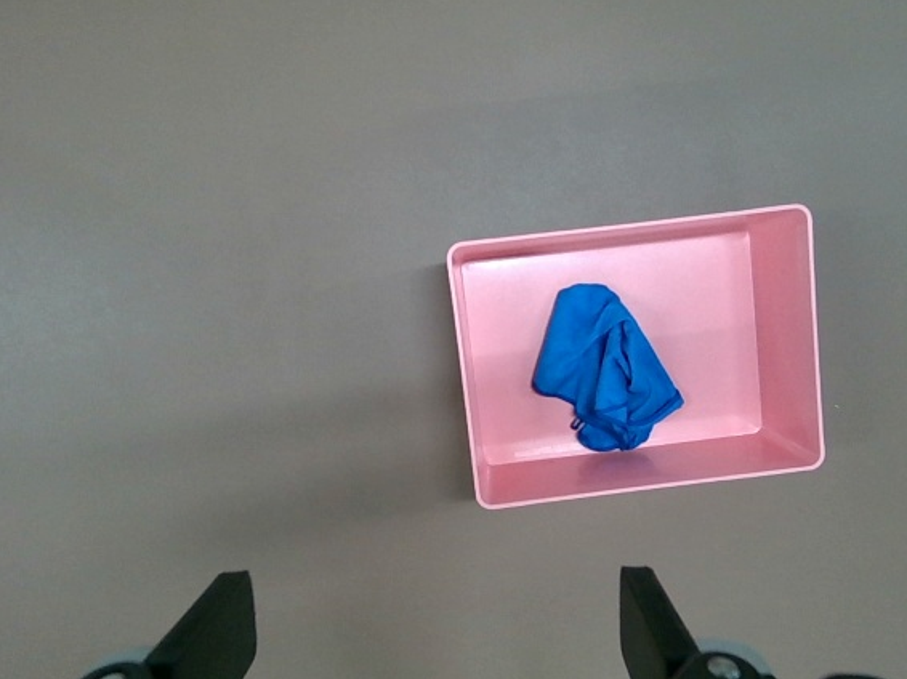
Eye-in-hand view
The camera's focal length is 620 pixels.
Prompt: Please work out how wide the rag @ (x=604, y=370) is.
Response: Roughly 10.5 cm.

Prompt: Estimate the physical length of the rag @ (x=604, y=370) from the picture.
Response: Roughly 15.9 cm.

Prompt: Camera-to-rag @ (x=604, y=370) range?
Response: Roughly 59.9 cm.

Prompt: what's the real distance the rag @ (x=604, y=370) to the pink bin @ (x=787, y=354)
Response: Roughly 17.5 cm.

